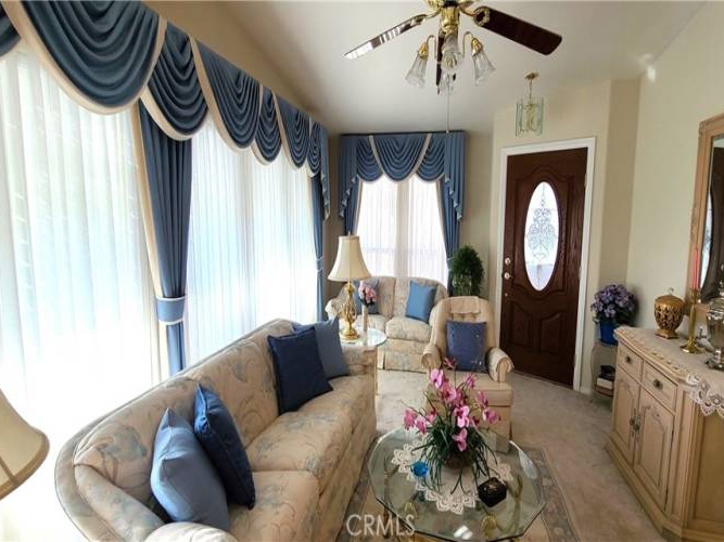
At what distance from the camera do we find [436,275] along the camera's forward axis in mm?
4952

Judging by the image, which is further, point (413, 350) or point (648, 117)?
point (413, 350)

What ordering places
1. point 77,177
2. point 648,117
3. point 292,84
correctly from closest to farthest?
point 77,177
point 648,117
point 292,84

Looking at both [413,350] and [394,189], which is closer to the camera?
[413,350]

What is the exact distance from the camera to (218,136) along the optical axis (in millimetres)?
2724

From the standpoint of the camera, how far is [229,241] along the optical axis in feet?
9.47

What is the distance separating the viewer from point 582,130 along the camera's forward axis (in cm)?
335

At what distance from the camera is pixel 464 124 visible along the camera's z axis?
446 cm

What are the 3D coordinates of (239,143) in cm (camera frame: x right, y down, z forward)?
(-82, -86, 264)

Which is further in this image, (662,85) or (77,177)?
(662,85)

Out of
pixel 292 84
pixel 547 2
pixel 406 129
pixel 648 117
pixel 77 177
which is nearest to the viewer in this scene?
pixel 77 177

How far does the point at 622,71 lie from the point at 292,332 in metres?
3.36

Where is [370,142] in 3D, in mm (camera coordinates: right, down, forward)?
(126, -1648, 4880)

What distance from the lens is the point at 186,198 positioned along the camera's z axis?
226 cm

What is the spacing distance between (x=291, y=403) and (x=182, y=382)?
0.68 meters

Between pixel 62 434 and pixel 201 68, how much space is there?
196cm

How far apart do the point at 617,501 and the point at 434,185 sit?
12.1ft

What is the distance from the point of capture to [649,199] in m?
2.89

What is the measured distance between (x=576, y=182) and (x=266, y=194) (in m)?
2.84

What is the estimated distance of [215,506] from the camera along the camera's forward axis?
1.31m

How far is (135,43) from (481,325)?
8.77 ft

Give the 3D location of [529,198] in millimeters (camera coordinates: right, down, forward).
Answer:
(1709, -735, 3777)

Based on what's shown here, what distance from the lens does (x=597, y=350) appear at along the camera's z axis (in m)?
3.29
